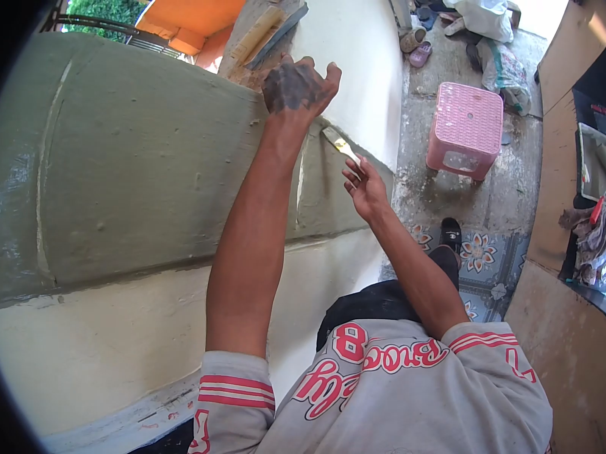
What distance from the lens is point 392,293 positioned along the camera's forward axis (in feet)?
1.480

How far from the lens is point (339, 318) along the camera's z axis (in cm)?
42.2

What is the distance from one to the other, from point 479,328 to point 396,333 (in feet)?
0.476

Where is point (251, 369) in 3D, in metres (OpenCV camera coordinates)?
(-0.056, 0.141, 0.198)

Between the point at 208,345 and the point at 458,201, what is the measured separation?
129.4 centimetres

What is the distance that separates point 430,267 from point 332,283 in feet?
1.425

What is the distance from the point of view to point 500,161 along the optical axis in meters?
0.897

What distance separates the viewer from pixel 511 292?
2.928 ft

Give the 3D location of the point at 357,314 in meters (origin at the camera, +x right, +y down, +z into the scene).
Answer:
(0.100, 0.166, 0.410)

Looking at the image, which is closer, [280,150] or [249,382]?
[249,382]

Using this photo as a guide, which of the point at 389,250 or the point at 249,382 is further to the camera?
the point at 389,250

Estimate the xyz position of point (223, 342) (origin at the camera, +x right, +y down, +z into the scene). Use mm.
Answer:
(-84, 116, 208)

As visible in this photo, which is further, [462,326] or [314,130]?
[314,130]

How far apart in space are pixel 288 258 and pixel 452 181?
1068mm

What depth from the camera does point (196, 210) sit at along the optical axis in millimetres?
288

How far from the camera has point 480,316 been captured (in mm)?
1014

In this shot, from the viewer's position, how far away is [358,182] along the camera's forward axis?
0.525 metres

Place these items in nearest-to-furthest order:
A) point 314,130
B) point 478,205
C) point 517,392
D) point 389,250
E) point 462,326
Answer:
point 517,392, point 462,326, point 389,250, point 314,130, point 478,205

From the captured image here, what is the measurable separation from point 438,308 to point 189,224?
40.5 cm

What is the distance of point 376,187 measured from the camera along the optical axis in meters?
0.450

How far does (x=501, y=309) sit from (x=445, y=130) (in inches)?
42.59

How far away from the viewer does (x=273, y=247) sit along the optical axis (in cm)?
25.8

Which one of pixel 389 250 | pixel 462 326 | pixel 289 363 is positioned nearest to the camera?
pixel 462 326
